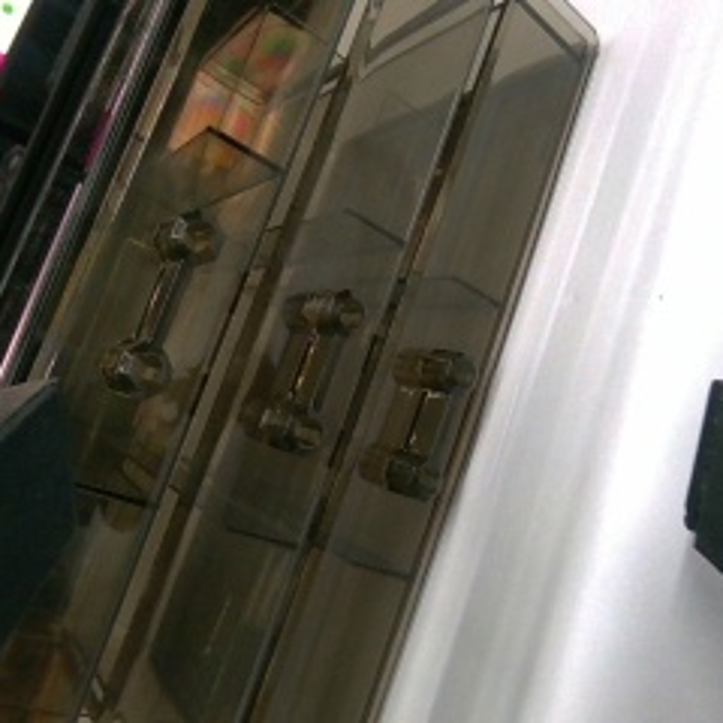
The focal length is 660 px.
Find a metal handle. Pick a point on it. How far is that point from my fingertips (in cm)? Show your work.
Where the fingertips would meet: at (378, 405), depth ≈ 11.4 cm
Metal handle: at (435, 372), depth ≈ 15.1 cm
Forward = object depth - fingertip depth = 15.1 - 11.4 = 3.7 cm
Right of the fingertips ≈ 1.6 cm
Down from the fingertips ≈ -0.5 cm
Distance = √(forward² + right² + down²) = √(3.7² + 1.6² + (-0.5)²) = 4.1 cm
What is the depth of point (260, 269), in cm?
13.3
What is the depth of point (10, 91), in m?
1.41
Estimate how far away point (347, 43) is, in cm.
14.0
